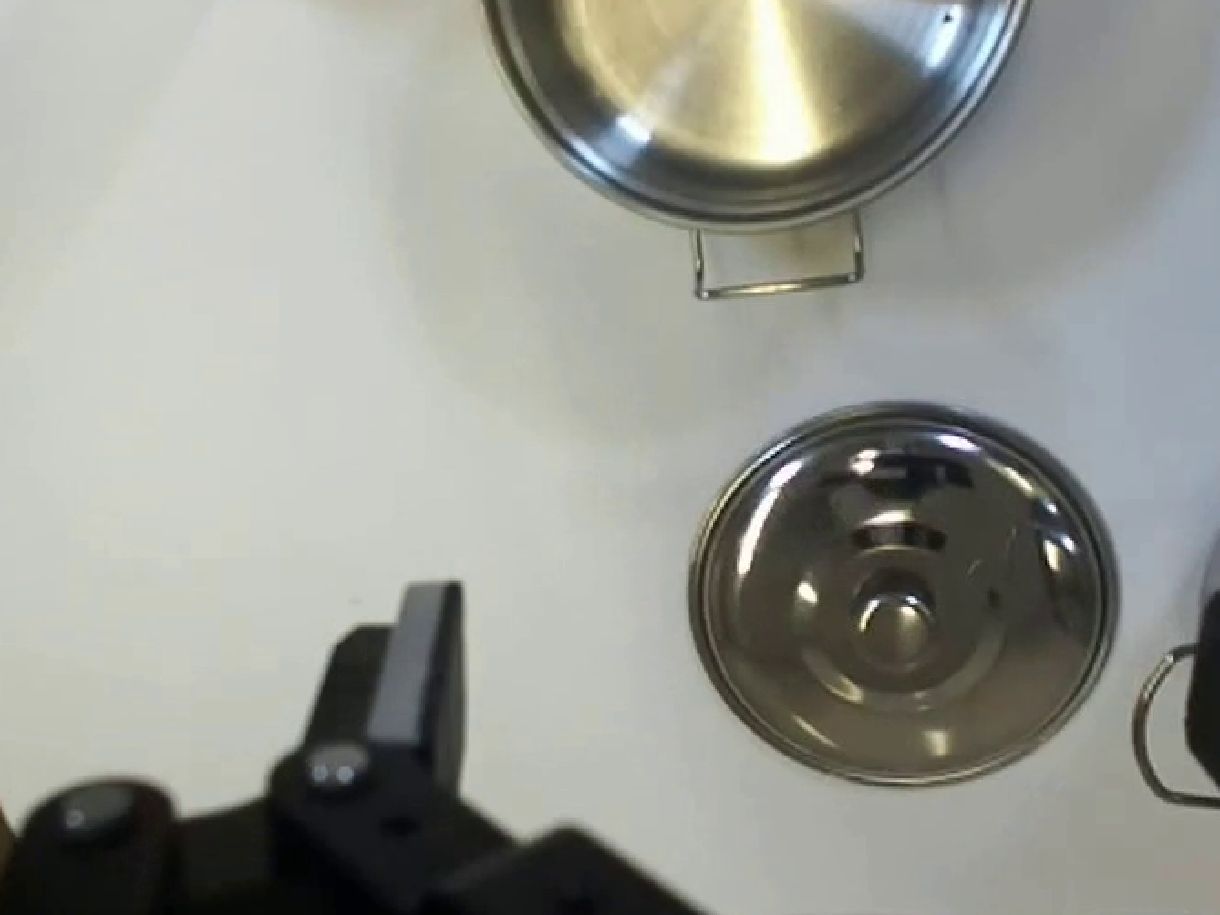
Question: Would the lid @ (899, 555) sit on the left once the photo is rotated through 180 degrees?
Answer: Yes

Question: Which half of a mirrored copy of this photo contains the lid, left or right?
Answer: Left

